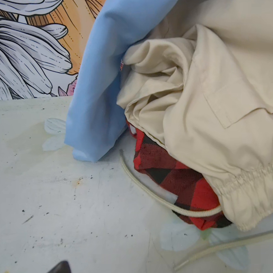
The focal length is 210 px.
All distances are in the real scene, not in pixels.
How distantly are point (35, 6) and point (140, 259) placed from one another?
394 mm

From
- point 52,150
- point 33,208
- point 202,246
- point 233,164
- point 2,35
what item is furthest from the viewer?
point 2,35

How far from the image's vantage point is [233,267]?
166mm

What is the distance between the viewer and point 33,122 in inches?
15.24

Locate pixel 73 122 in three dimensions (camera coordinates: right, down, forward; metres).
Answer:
(-0.059, -0.012, 0.223)

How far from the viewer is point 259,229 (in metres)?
0.185

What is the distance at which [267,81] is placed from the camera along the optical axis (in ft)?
0.540

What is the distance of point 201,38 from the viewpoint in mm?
181

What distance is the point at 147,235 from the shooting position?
20.5 centimetres

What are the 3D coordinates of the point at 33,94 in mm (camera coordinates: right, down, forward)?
(-201, -78, 480)

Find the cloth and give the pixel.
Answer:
(174, 176)

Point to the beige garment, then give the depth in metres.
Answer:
(255, 100), 0.156 metres

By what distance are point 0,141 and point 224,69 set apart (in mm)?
336

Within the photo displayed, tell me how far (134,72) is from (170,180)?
0.360ft

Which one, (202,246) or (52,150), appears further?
(52,150)

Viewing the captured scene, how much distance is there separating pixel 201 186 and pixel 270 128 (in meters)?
0.082

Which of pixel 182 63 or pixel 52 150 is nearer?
pixel 182 63

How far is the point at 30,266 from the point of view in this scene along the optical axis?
0.670 ft

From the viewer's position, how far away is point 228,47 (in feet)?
0.596
